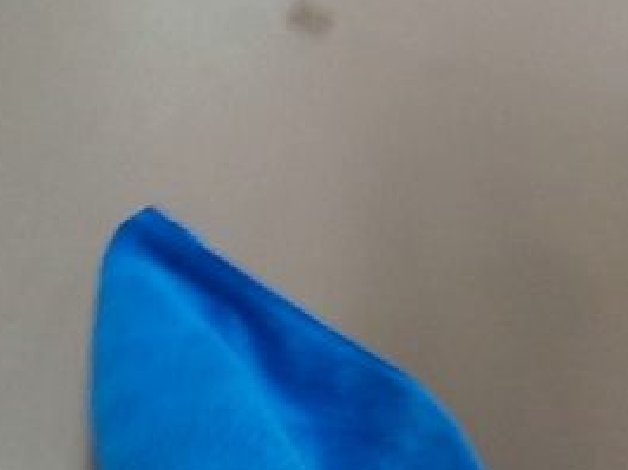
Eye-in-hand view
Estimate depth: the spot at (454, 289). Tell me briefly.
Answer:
I'd estimate 435mm.
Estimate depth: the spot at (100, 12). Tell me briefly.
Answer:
I'd estimate 512mm.
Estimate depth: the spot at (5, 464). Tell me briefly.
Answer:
I'd estimate 316mm.
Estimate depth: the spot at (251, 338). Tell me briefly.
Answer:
I'd estimate 275mm.
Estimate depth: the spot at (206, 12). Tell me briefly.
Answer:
I'd estimate 539mm.
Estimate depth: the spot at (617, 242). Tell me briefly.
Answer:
I'd estimate 494mm.
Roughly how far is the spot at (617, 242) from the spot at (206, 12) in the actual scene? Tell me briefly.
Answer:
I'd say 263mm.
